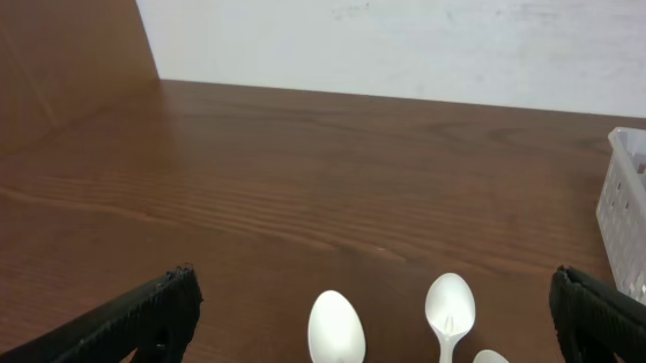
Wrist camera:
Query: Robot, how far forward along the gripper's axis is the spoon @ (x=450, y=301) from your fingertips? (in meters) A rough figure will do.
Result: roughly 0.13 meters
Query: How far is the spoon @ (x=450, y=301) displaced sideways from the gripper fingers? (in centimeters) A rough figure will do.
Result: right 6 centimeters
